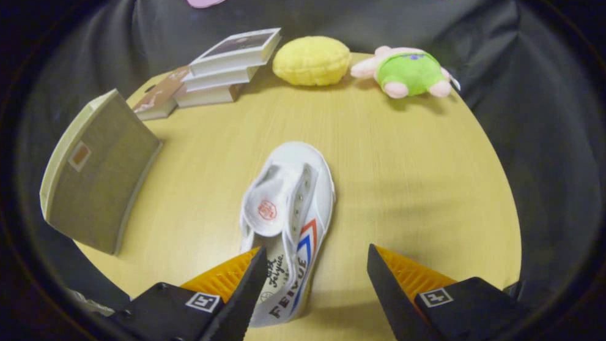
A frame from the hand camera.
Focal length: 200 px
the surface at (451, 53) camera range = 0.454 m
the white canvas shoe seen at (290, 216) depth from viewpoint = 0.167 m
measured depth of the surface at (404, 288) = 0.077 m
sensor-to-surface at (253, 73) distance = 0.388 m
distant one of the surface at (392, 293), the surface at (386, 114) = the surface at (386, 114)
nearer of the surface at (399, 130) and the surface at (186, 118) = the surface at (399, 130)
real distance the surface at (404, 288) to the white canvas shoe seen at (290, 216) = 0.113 m
